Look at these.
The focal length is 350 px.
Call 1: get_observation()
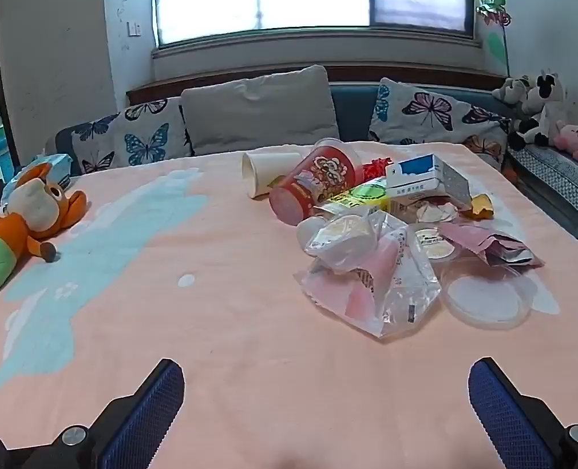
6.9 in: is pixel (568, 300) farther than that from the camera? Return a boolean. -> true
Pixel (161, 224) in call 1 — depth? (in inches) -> 19.5 in
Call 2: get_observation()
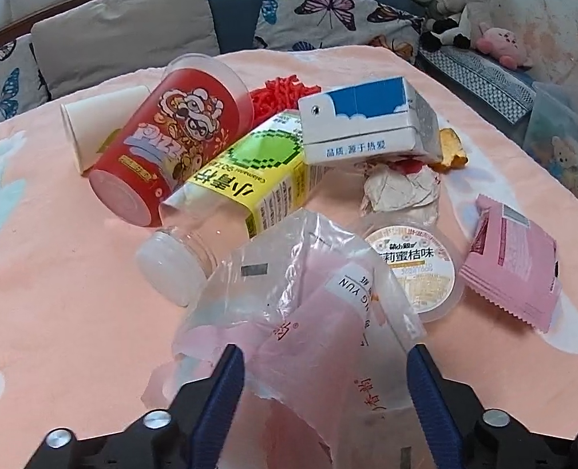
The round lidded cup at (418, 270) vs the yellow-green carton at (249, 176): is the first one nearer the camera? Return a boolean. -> true
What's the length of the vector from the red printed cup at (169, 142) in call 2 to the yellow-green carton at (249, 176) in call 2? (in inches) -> 2.5 in
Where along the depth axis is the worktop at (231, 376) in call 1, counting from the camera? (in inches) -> 9.9 in
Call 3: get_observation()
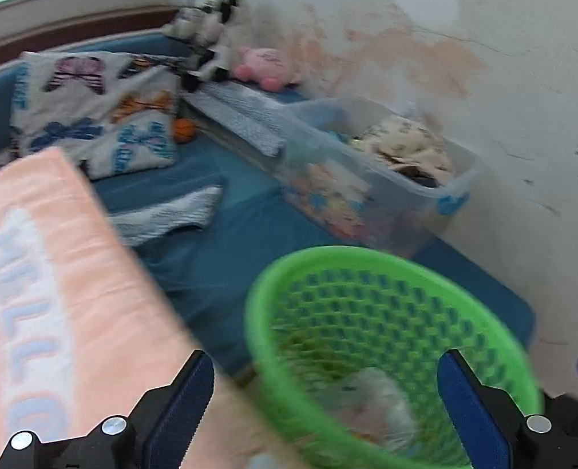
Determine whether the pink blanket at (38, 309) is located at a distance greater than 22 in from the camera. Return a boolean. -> false
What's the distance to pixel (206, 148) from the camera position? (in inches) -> 44.4 in
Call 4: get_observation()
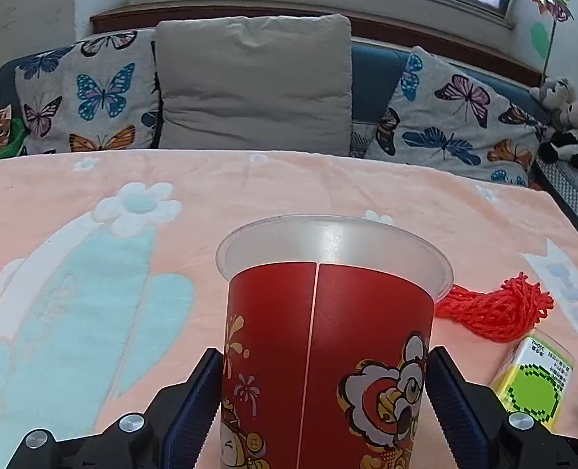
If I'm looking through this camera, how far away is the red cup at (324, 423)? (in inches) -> 3.3 in
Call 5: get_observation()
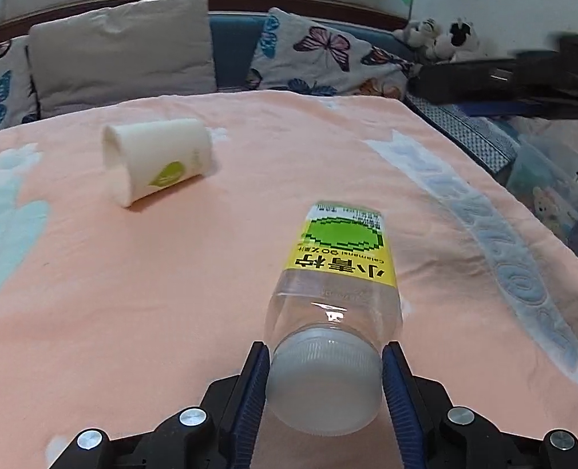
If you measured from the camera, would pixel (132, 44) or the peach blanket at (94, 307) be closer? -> the peach blanket at (94, 307)
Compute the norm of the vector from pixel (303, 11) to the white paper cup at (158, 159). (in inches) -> 57.3 in
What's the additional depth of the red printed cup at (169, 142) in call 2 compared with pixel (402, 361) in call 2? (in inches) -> 3.2 in
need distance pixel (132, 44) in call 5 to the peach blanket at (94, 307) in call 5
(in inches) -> 38.2 in
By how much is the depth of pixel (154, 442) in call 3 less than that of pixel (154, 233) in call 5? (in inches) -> 7.5 in
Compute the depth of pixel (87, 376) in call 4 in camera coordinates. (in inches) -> 8.3 in
